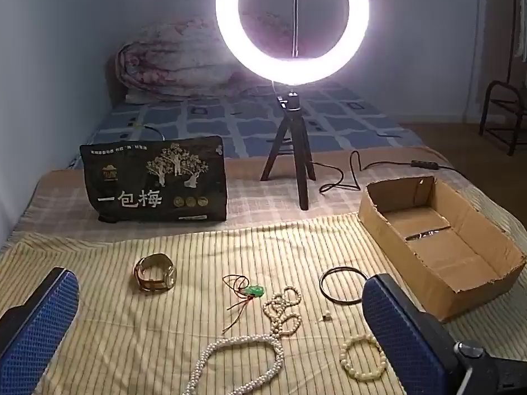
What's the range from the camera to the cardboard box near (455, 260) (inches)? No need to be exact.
17 in
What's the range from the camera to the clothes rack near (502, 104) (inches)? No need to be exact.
60 in
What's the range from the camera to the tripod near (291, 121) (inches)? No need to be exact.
23 in
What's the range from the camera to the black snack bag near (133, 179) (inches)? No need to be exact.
22 in
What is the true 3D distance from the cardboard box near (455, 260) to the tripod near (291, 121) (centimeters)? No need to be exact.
37 cm
